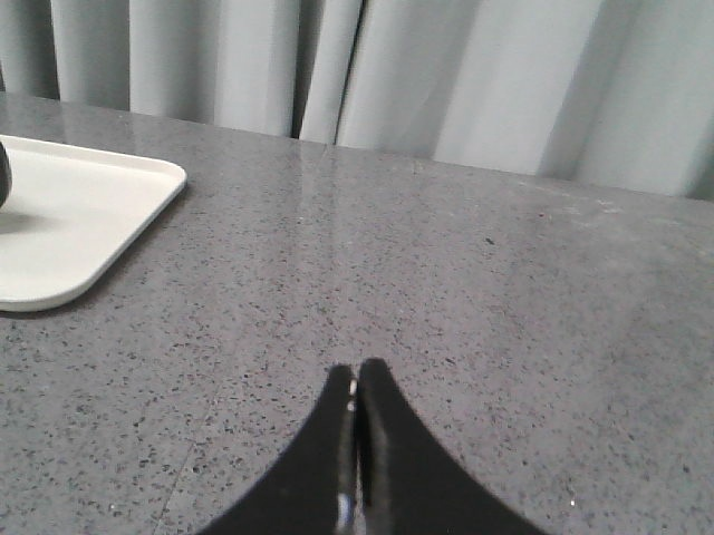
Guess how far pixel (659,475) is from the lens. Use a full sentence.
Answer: The distance between the lens and pixel (659,475) is 26.9 cm.
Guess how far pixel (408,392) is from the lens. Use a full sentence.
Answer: The distance between the lens and pixel (408,392) is 29.5 cm.
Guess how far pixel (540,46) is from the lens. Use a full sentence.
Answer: The distance between the lens and pixel (540,46) is 58.2 cm.
